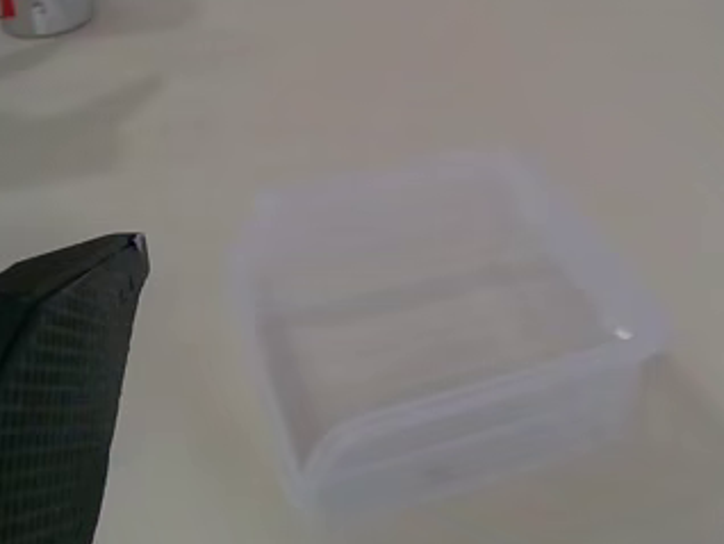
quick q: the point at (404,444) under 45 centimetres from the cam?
yes
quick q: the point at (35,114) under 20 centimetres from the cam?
no
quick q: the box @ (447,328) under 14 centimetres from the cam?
no
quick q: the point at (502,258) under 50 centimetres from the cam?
yes
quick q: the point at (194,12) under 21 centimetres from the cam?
no
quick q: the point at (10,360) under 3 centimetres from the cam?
no
